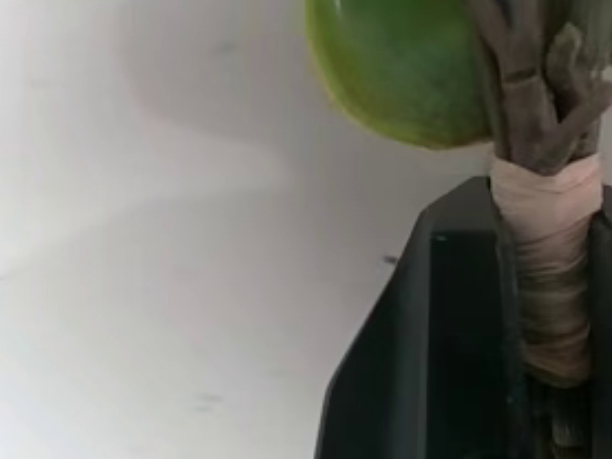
(1) Compared to the point at (504, 137), how much farther from the lens is the point at (310, 241) in meters? Digits only.
Solution: 0.025
(2) How far is the point at (144, 396) from where the picture was taken in meters? Digits only.
Solution: 0.118
(3) How far is the point at (219, 65) from where the picture was taken in meters? Digits only.
Solution: 0.110
(4) From this vantage point, how far off is the point at (314, 261) in meters? Digits only.
Solution: 0.111
(5) From the camera's point of view, is the point at (173, 9) more than 0.08m away? Write 1 for yes and 0 for no.
Solution: 1
(6) distance camera the point at (122, 226)
I need it in meters. Digits only.
Solution: 0.115
